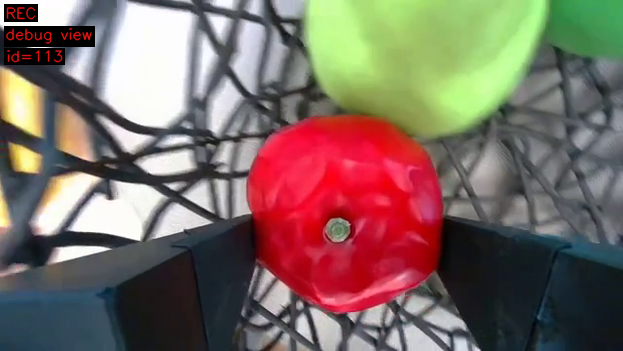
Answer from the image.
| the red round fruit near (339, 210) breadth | 2 in. |
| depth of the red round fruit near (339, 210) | 3 in. |
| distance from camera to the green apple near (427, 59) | 3 in. |
